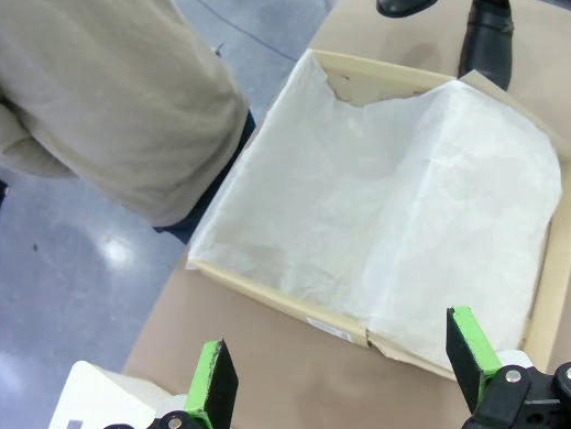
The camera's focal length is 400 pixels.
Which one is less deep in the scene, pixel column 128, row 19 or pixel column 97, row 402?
Pixel column 97, row 402 is closer.

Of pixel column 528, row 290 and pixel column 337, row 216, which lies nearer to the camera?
Pixel column 528, row 290, it seems.

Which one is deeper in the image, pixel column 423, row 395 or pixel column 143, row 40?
Pixel column 143, row 40 is further away.

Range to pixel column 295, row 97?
Roughly 51.4 centimetres.

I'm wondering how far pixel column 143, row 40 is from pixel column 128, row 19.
It comes to 4.0 centimetres.

